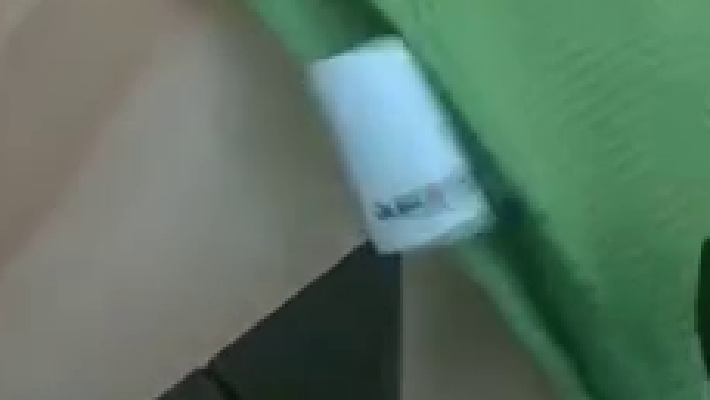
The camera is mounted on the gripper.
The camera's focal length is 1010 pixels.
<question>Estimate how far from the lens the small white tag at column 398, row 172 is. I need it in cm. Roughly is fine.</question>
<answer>Looks like 11 cm.</answer>
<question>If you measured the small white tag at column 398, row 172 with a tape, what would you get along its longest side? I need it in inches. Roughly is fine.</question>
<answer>Around 1 in, longest side.</answer>
